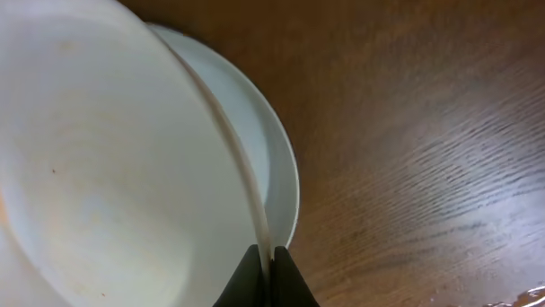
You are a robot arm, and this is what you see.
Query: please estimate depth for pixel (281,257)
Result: Approximately 0.083 m.
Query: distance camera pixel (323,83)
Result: Approximately 0.170 m.
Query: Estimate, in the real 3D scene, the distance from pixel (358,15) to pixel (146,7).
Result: Approximately 0.118 m.
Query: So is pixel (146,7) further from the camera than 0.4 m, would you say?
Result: No.
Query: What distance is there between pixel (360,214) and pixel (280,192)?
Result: Approximately 0.056 m.
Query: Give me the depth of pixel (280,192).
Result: Approximately 0.189 m.
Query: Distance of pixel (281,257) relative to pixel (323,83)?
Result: Approximately 0.115 m.
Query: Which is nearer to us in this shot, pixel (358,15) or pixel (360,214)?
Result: Pixel (358,15).
